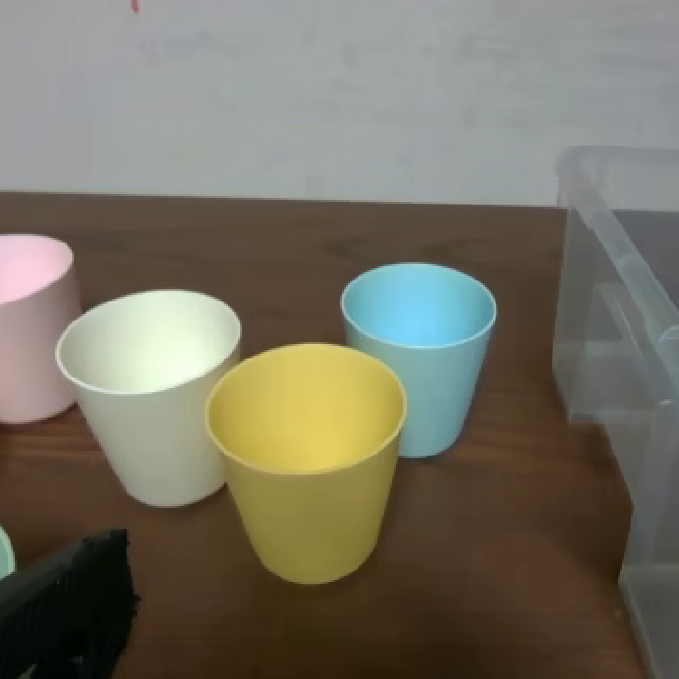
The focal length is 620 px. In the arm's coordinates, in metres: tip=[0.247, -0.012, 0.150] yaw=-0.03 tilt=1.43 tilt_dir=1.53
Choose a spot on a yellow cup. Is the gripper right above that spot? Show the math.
Yellow cup: pixel (307, 406)
Where the gripper would land: below the picture
Offset right in the picture ≈ -0.041 m
Offset up in the picture ≈ 0.154 m
Picture right, in the arm's axes = (cos(yaw), sin(yaw)) = (cos(-0.03), sin(-0.03)) = (1.000, -0.030)
Picture up, in the arm's axes = (-sin(yaw), cos(yaw)) = (0.030, 1.000)
Move = offset right × picture right + offset up × picture up = -0.041 × (1.000, -0.030) + 0.154 × (0.030, 1.000) = (-0.036, 0.155) m
Goal = tip + move = (0.247, -0.012) + (-0.036, 0.155) = (0.211, 0.143) m
Length of the move = √((-0.036)² + 0.155²) = 0.159 m
Lined up (within 0.02 m)? 0.159 ≥ 0.02, so no
